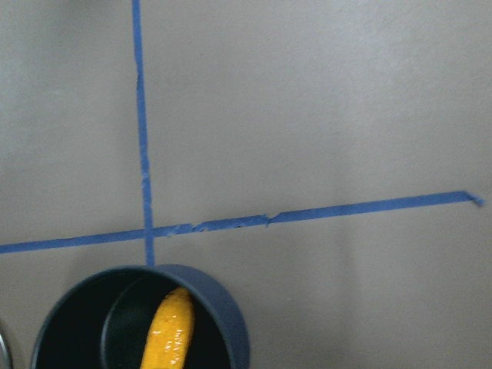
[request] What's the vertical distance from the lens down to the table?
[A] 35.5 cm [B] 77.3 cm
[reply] A
